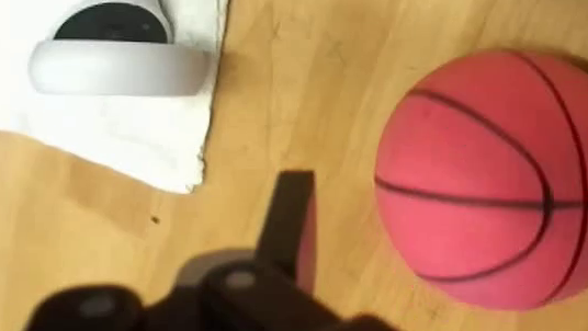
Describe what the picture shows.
A reddish-pink ball with black lines rests on a light wooden surface, with a white rounded object on a white cloth at the upper left and a dark gripper at the bottom.
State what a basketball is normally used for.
It is normally used for bouncing, passing and shooting through a hoop in a game.
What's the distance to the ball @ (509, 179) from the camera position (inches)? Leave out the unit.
12.2
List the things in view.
Ball, white cloth, white rounded object, dark gripper, wooden surface
